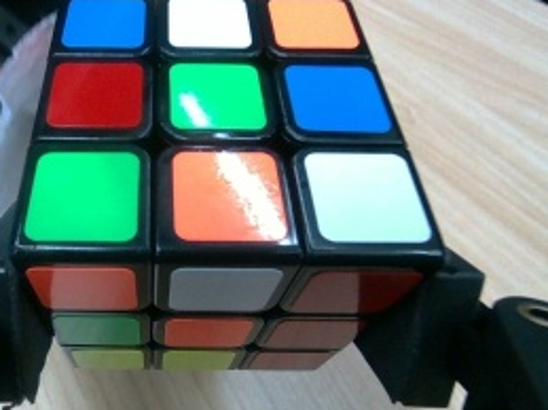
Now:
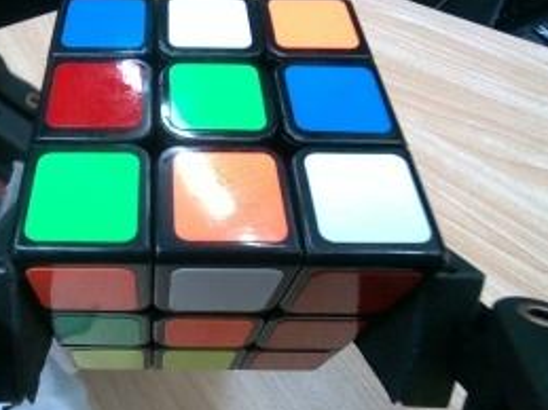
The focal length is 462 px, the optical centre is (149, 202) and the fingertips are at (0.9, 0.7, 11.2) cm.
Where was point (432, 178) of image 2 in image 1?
[472, 144]
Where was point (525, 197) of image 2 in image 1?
out of view
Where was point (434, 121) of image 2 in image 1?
[479, 89]
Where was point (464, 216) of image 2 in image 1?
[501, 184]
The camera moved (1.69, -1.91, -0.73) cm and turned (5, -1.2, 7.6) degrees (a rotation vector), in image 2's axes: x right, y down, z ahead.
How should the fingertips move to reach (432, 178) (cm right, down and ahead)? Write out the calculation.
Same point in image 1: (472, 144)
Lens distortion: small
With the camera's turn undone = (472, 144) rotated by (-5, 1.2, -7.6) degrees = (475, 141)
Shift in x = 475 - 432 = 43 px
Pixels from centre = 475 - 149 = 326 px
Depth = (focal length × move right - pixels from centre × move ahead) / shift = (462 × 1.69 - 326 × (-0.73)) / 43 = (780.78 - (-237.98)) / 43 = 1018.76 / 43 = 23.7 cm
Right of the camera ≈ 14.7 cm
Down from the camera ≈ -1.2 cm
From the fingertips = (right, down, depth) - fingertips = (14.7, -1.2, 23.7) - (0.9, 0.7, 11.2) = (13.8, -1.9, 12.5) cm
Between the fingers? no
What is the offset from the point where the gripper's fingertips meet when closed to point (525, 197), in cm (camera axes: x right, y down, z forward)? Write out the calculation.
Same point in image 1: out of view, so can't triangulate
Depth by eye ≈ 22.6 cm
Right of the camera ≈ 18.6 cm
Down from the camera ≈ -0.2 cm
From the fingertips = (right, down, depth) - fingertips = (18.6, -0.2, 22.6) - (0.9, 0.7, 11.2) = (17.7, -0.9, 11.4) cm
Between the fingers? no
